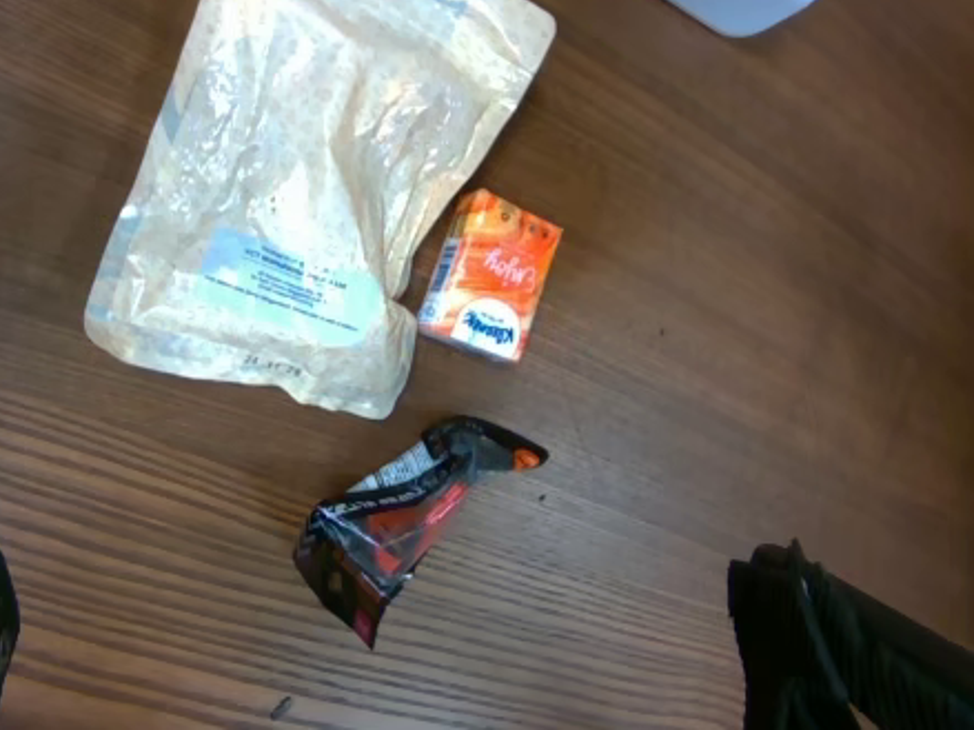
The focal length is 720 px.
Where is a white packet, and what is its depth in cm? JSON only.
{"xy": [362, 56], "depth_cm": 32.4}
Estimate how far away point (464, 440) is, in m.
0.360
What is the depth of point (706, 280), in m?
0.444
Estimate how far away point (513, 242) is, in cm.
35.5
